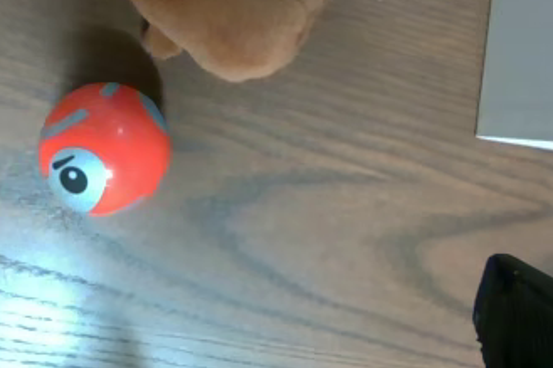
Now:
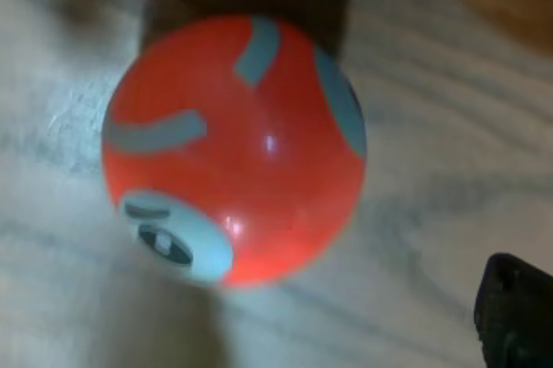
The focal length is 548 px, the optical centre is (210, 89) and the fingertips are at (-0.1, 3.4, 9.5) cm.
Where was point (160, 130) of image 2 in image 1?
[68, 121]
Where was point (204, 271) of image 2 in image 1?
[93, 191]
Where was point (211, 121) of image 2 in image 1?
[91, 112]
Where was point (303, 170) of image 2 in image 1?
[137, 141]
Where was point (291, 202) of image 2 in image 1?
[133, 157]
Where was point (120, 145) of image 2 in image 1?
[49, 136]
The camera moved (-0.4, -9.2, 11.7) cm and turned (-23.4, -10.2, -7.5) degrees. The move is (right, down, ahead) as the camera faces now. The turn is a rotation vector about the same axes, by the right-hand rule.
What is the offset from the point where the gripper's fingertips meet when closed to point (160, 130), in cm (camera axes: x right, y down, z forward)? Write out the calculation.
Match in image 1: (68, 121)
Lens distortion: small
Corrected for the turn = (68, 121) rotated by (23.4, 10.2, 7.5) degrees = (176, -122)
Shift in y = -122 − 130 = -252 px
Pixels from centre = -122 − 89 = -211 px
Depth = (focal length × move down − pixels from centre × move ahead) ÷ shift = (548 × (-9.2) − (-211) × 11.7) ÷ (-252) = (-5041.6 − (-2468.7)) ÷ (-252) = -2572.9 ÷ (-252) = 10.2 cm
Right of the camera = (x − centre x) × depth ÷ focal length = (160 − 210) × 10.2 ÷ 548 = -0.9 cm
Down from the camera = (y − centre y) × depth ÷ focal length = (130 − 89) × 10.2 ÷ 548 = 0.8 cm
From the fingertips = (right, down, depth) − fingertips = (-0.9, 0.8, 10.2) − (-0.1, 3.4, 9.5) = (-0.8, -2.6, 0.7) cm
Between the fingers? no
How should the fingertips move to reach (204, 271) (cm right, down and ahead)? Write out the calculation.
Match in image 1: (93, 191)
Lens distortion: small
Corrected for the turn = (93, 191) rotated by (23.4, 10.2, 7.5) degrees = (195, -46)
Shift in y = -46 − 271 = -317 px
Pixels from centre = -46 − 89 = -135 px
Depth = (focal length × move down − pixels from centre × move ahead) ÷ shift = (548 × (-9.2) − (-135) × 11.7) ÷ (-317) = (-5041.6 − (-1579.5)) ÷ (-317) = -3462.1 ÷ (-317) = 10.9 cm
Right of the camera = (x − centre x) × depth ÷ focal length = (204 − 210) × 10.9 ÷ 548 = -0.1 cm
Down from the camera = (y − centre y) × depth ÷ focal length = (271 − 89) × 10.9 ÷ 548 = 3.6 cm
From the fingertips = (right, down, depth) − fingertips = (-0.1, 3.6, 10.9) − (-0.1, 3.4, 9.5) = (0.0, 0.2, 1.4) cm
Between the fingers? maybe
